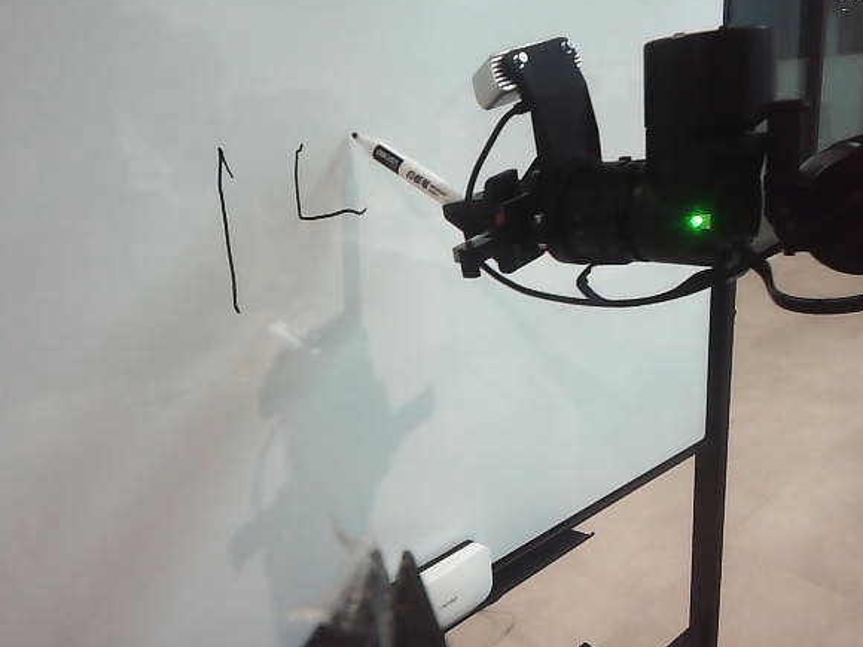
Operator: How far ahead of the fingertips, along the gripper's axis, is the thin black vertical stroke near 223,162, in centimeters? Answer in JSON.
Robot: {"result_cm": 39.8}
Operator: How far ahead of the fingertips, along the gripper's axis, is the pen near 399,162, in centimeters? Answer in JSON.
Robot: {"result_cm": 42.2}
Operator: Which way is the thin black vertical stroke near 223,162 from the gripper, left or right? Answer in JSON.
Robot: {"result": "left"}
